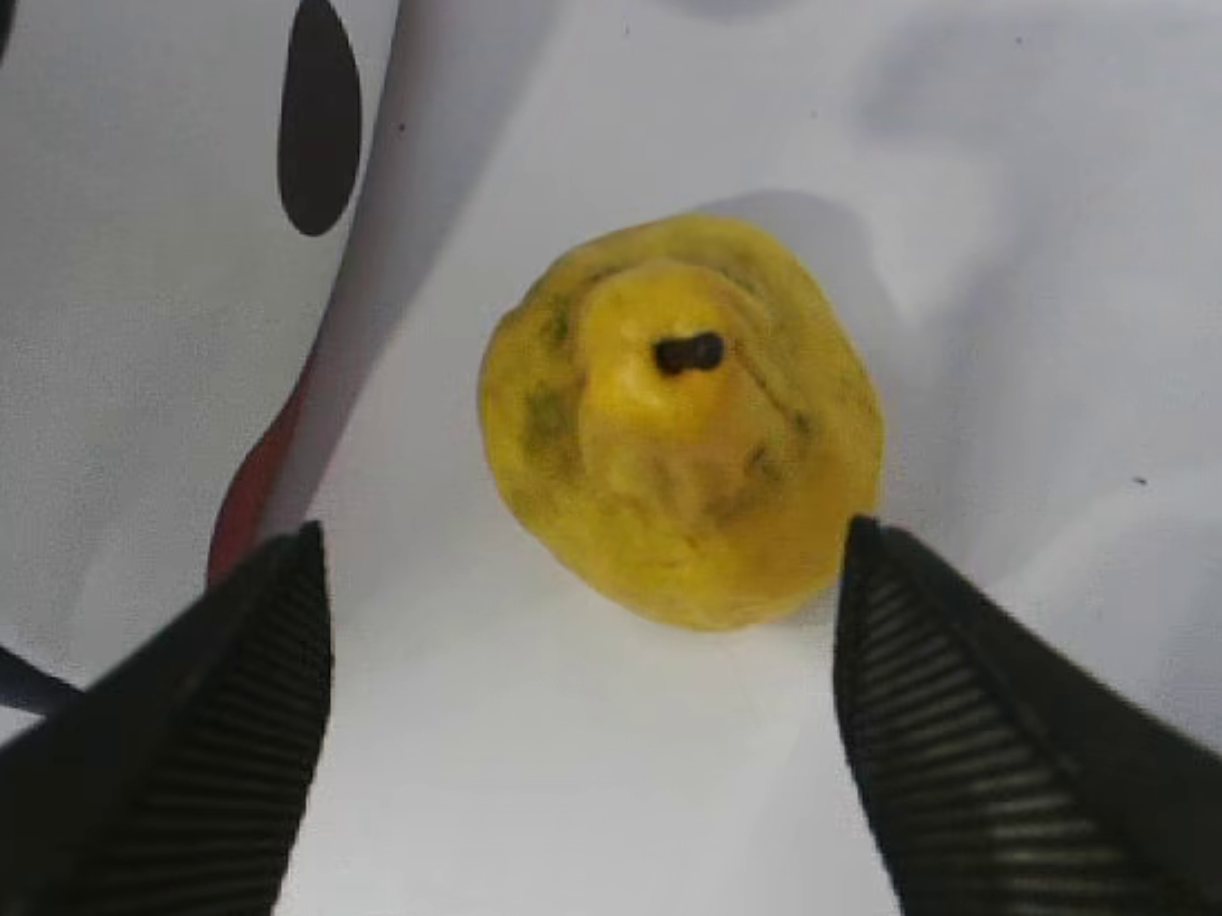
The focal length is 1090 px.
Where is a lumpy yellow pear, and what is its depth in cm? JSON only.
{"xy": [682, 421], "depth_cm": 14.4}
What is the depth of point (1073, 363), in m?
0.219
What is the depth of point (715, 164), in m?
0.261
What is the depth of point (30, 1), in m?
0.147
